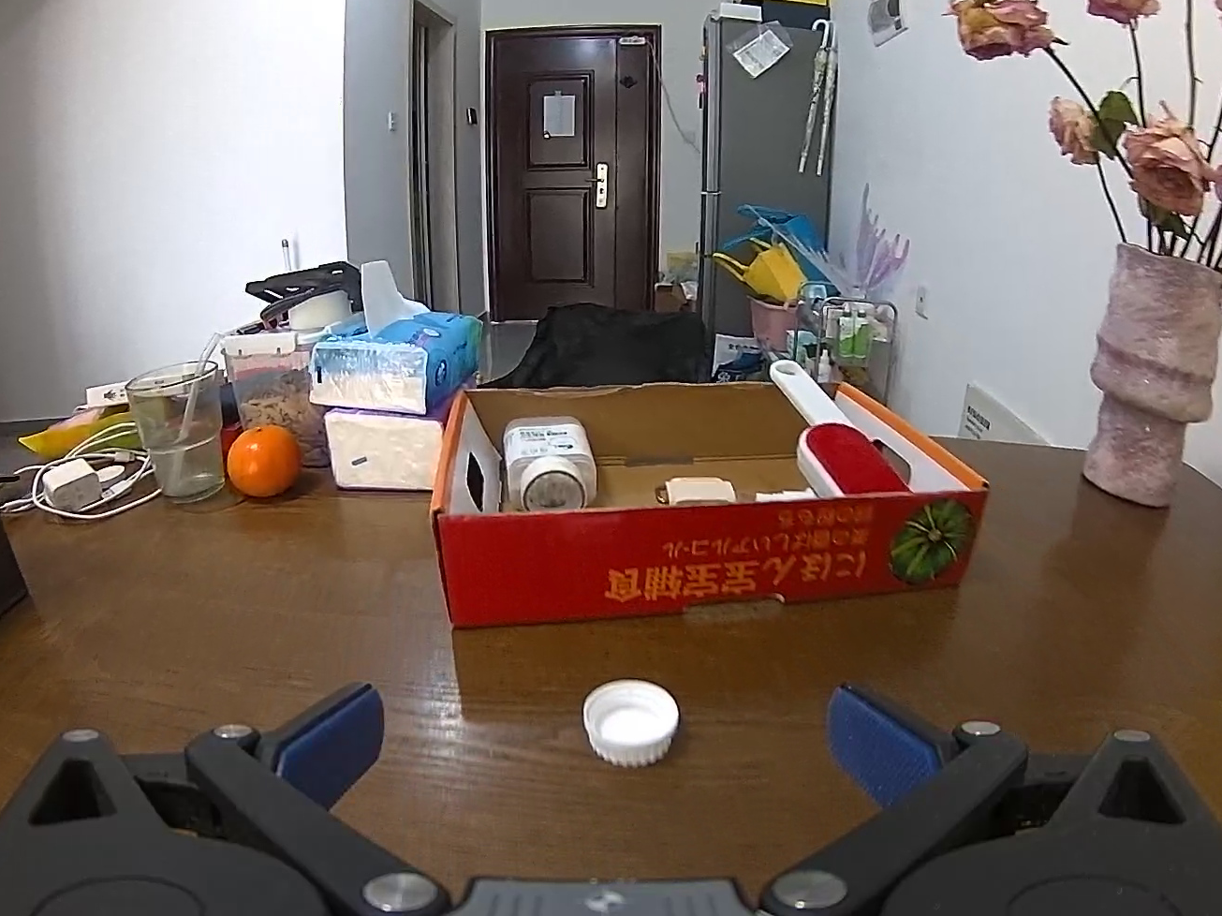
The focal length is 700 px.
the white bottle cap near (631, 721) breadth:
42 mm.
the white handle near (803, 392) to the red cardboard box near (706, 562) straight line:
226 mm.
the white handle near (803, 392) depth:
538 mm.
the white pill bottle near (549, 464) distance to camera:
479 mm.
